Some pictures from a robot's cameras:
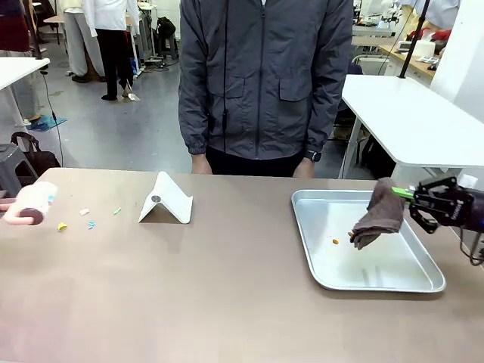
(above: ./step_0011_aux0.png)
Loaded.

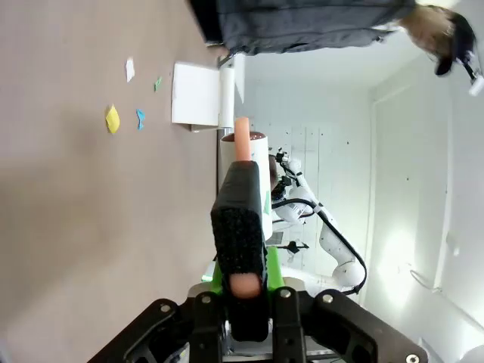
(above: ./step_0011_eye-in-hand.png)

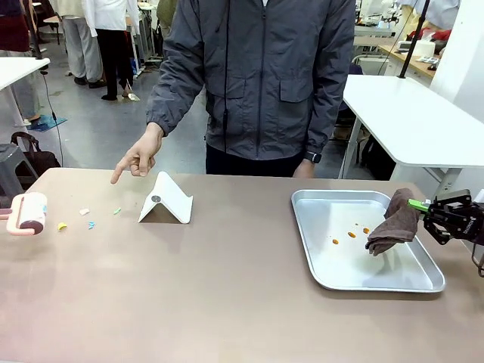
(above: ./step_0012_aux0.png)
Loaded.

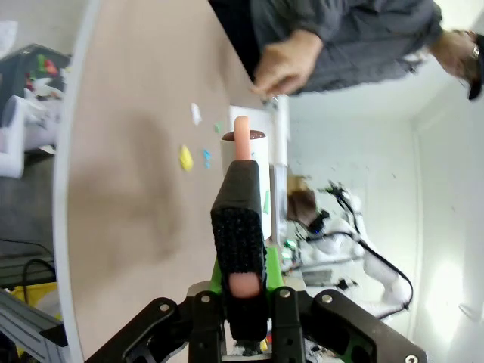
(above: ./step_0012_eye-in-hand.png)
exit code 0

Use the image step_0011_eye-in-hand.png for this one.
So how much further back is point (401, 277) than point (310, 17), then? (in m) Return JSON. {"answer_m": 2.18}
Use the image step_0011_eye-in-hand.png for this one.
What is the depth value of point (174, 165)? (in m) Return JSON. {"answer_m": 0.46}
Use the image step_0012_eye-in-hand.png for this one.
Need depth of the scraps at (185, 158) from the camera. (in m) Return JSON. {"answer_m": 0.31}
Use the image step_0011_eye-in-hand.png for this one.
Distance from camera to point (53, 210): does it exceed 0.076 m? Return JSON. {"answer": true}
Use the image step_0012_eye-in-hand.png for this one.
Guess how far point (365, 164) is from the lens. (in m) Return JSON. {"answer_m": 3.81}
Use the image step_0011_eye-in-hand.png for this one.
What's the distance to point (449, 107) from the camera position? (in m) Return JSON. {"answer_m": 1.93}
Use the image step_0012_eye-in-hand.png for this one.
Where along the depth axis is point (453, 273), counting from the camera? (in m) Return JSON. {"answer_m": 2.40}
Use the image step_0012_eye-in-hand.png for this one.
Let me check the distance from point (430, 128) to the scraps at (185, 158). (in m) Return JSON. {"answer_m": 3.81}
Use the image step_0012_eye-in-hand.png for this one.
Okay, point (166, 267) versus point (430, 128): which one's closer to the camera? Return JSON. {"answer": "point (166, 267)"}
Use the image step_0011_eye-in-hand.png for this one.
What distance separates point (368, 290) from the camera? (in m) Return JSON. {"answer_m": 3.84}
